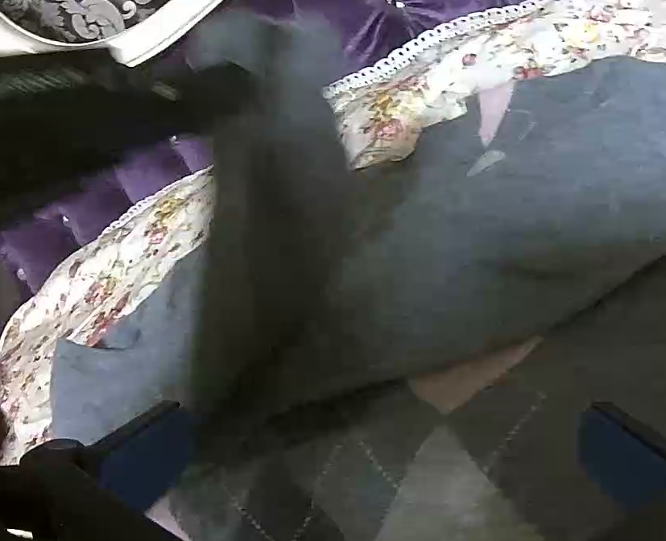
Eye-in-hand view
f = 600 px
how far between the spot at x=467, y=460 and the spot at x=357, y=379
[A] 8.5 centimeters
[B] 16.1 centimeters
[A] 8.5 centimeters
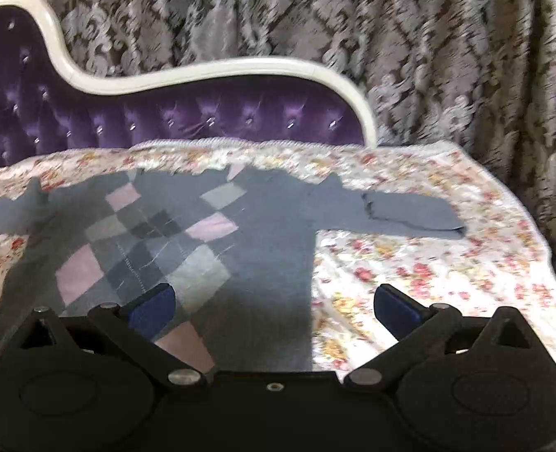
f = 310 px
how far between the spot at x=331, y=95 and the spot at x=62, y=217
[A] 24.8 centimeters
[B] 60.3 centimeters
[C] 15.9 centimeters
[D] 38.7 centimeters
[B] 60.3 centimeters
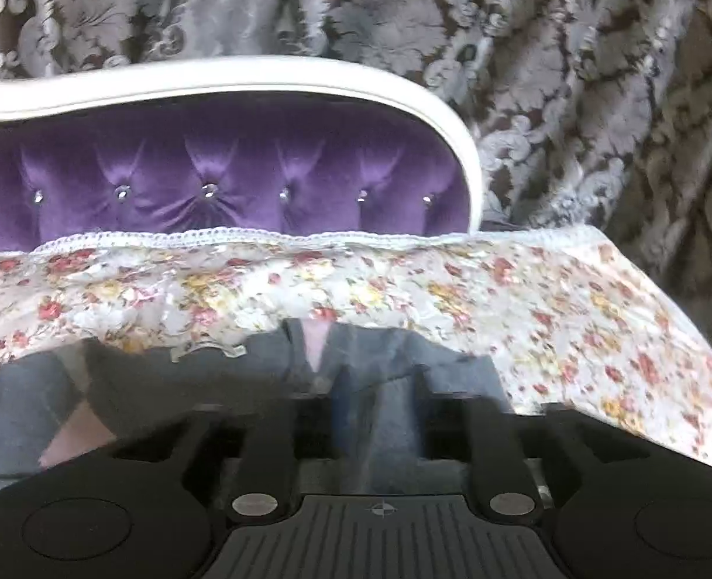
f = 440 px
how far between the spot at x=214, y=128 and the spot at x=212, y=431
[A] 186.6 centimeters
[B] 406.4 centimeters
[C] 85.7 centimeters
[D] 39.3 centimeters
[D] 39.3 centimeters
